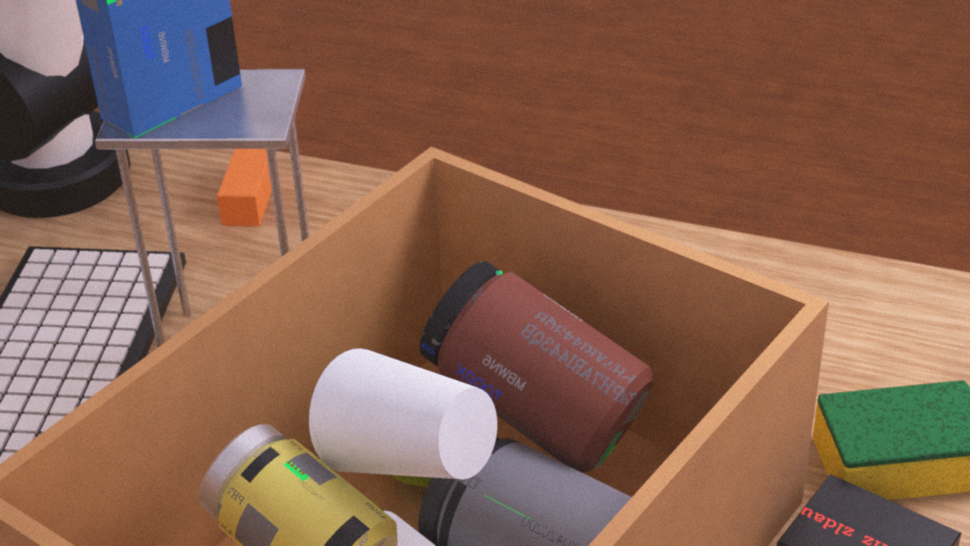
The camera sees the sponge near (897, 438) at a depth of 1004mm.
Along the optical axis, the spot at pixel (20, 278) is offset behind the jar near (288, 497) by 372mm.
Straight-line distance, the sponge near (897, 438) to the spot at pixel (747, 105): 1795mm.
